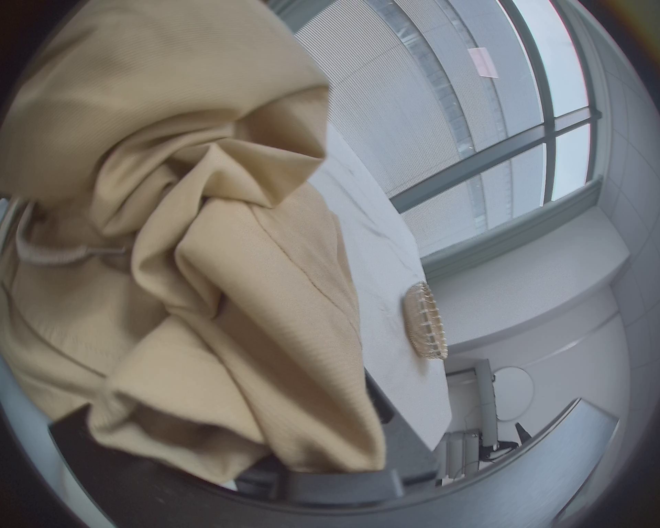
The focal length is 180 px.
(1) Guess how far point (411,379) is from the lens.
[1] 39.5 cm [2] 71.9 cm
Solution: [1]
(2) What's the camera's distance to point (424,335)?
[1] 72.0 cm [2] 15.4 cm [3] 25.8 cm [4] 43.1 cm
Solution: [4]
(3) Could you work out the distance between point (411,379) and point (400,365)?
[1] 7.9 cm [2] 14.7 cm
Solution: [1]
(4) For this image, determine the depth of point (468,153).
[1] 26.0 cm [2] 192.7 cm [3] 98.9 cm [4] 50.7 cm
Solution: [3]
